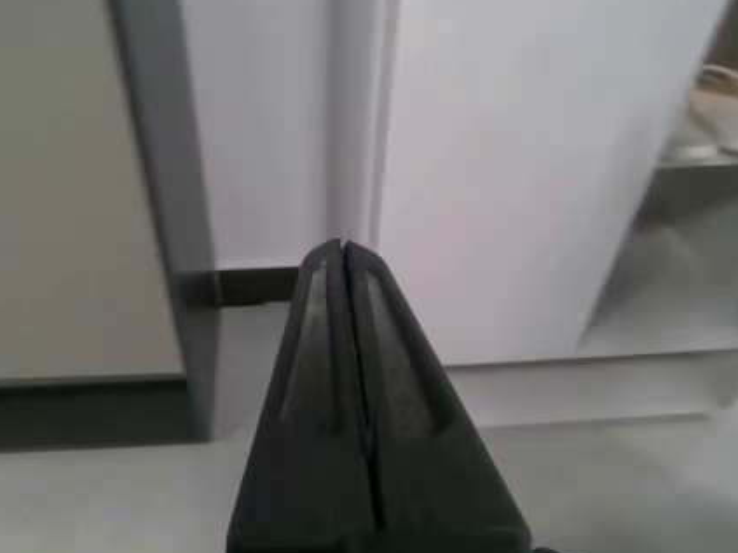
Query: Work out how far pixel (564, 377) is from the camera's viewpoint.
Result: about 74 cm
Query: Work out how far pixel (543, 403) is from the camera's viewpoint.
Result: about 71 cm
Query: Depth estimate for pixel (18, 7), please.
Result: about 34 cm
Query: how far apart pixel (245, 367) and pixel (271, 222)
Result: about 20 cm
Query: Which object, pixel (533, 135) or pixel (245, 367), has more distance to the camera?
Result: pixel (245, 367)
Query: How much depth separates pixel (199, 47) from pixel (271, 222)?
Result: about 16 cm
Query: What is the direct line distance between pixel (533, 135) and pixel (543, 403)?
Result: about 38 cm
